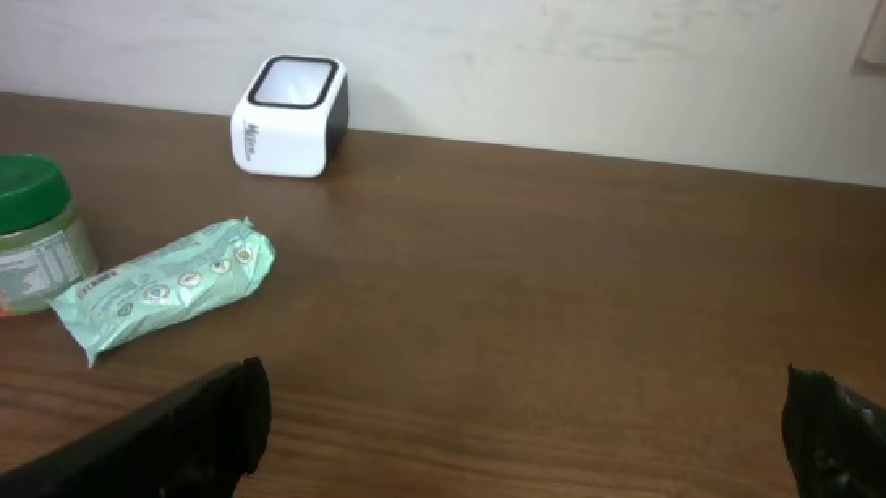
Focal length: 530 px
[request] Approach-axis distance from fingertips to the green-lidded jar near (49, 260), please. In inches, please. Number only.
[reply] 8.0
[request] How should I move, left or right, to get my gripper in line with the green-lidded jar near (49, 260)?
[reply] left
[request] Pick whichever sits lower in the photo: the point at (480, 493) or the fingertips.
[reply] the point at (480, 493)
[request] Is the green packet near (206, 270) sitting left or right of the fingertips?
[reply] left
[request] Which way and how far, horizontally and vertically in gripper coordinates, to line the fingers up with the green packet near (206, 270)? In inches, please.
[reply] 7.8 to the left, 4.1 down
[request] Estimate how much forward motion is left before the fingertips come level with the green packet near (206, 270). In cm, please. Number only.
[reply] 21.2
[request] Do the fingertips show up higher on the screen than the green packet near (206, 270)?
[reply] no
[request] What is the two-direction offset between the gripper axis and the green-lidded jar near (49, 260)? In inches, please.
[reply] 11.3 to the left, 3.7 down
